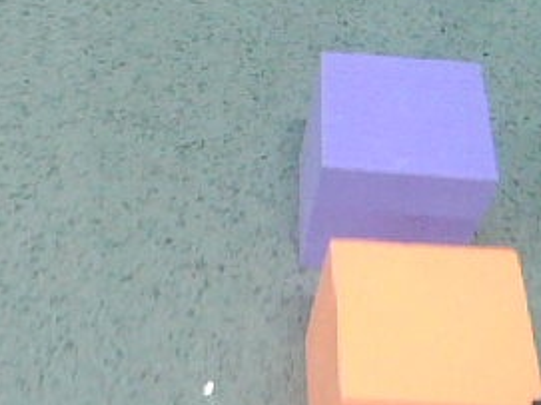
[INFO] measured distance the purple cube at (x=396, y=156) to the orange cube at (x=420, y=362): 8.4 cm
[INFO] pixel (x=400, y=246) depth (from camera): 31.4 cm
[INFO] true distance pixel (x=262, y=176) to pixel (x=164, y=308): 7.8 cm
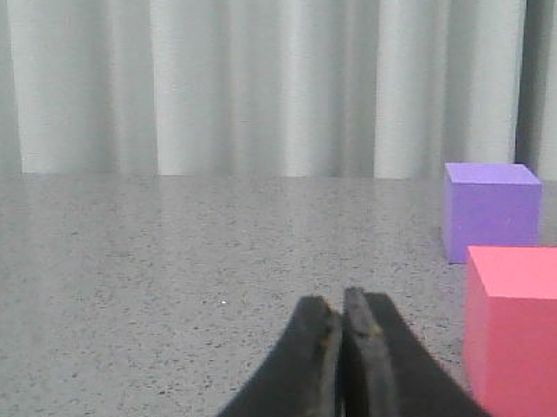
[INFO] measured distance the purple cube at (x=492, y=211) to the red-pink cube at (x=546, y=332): 19.3 cm
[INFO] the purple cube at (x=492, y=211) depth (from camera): 45.8 cm
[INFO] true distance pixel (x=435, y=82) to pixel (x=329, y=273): 31.8 cm
